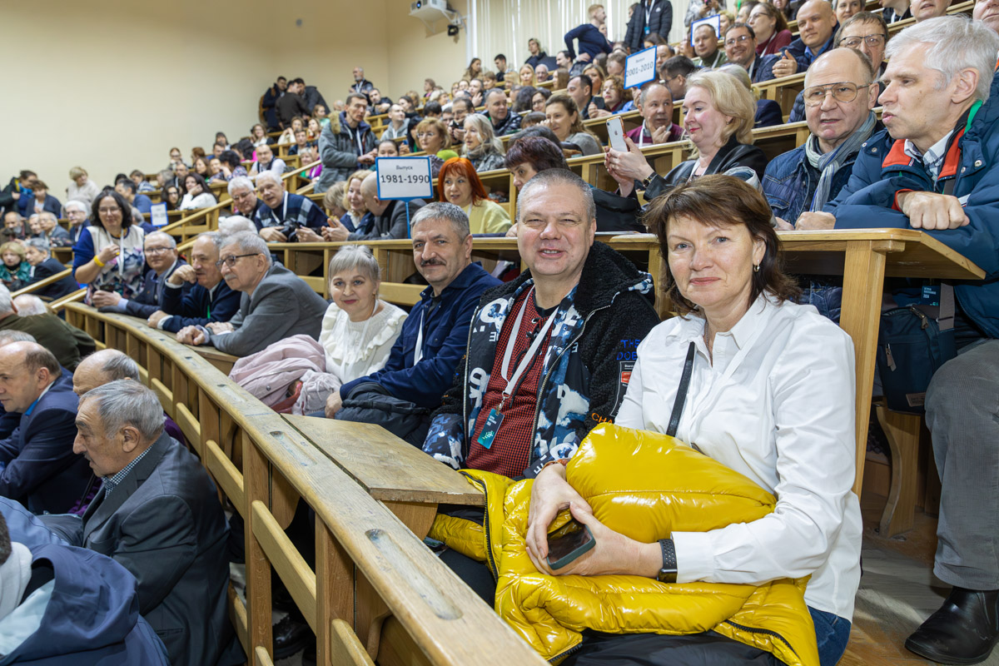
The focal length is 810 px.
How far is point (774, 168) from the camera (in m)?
2.782
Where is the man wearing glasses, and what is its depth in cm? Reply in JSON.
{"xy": [827, 139], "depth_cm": 258.6}
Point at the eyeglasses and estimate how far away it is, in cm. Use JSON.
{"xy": [832, 88], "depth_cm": 254.7}
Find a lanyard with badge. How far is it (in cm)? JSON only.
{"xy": [516, 372], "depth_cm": 225.0}
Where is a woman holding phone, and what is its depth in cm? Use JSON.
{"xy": [708, 139], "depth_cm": 288.1}
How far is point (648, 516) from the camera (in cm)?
157.0
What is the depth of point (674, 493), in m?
1.577
